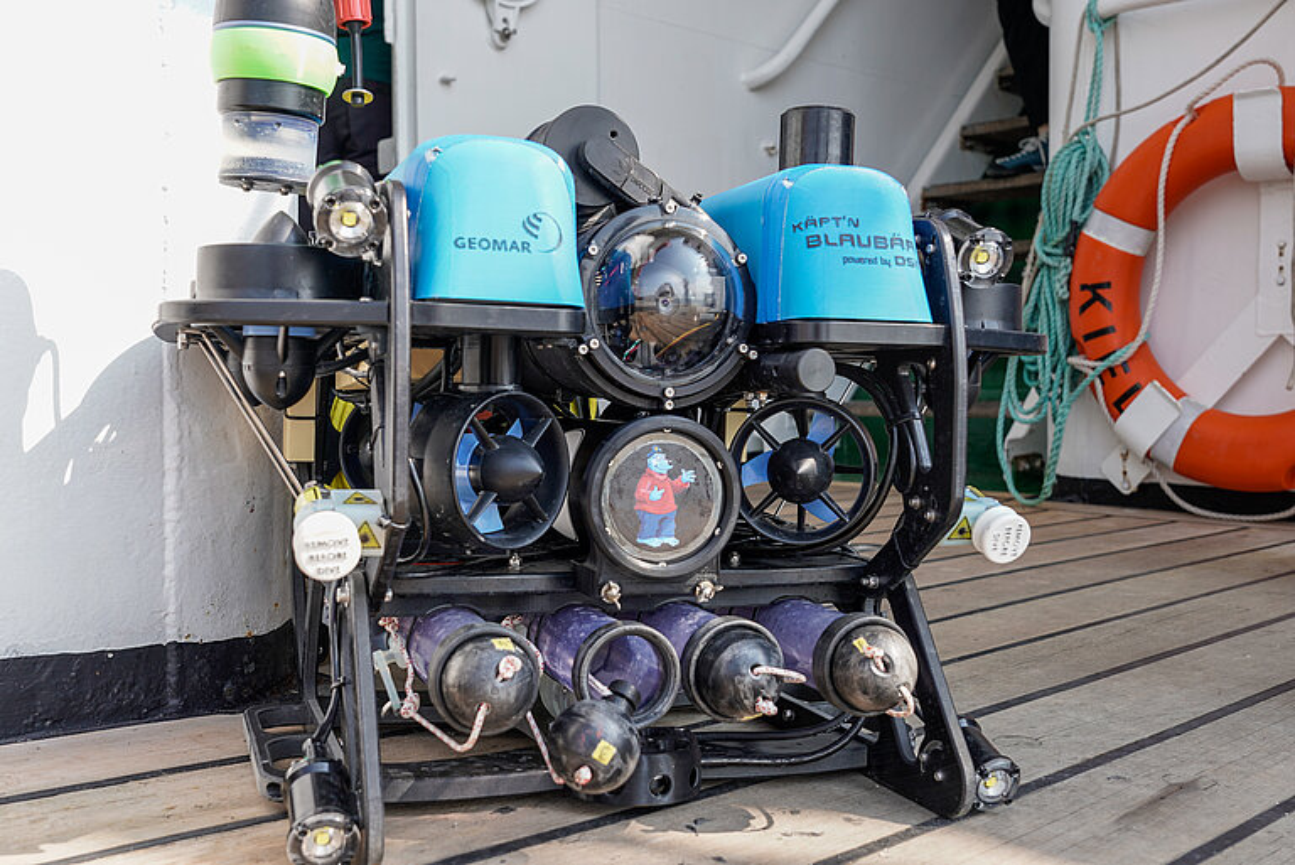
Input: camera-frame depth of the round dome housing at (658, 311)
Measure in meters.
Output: 1.651 m.
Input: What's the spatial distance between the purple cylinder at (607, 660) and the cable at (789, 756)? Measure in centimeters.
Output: 22.5 cm.
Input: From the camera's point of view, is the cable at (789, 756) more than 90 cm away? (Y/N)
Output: Y.
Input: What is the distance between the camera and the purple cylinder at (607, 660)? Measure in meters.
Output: 1.675 m.
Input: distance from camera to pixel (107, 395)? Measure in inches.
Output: 76.0 in.
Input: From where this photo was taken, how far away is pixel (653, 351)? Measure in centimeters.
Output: 167.0 cm.
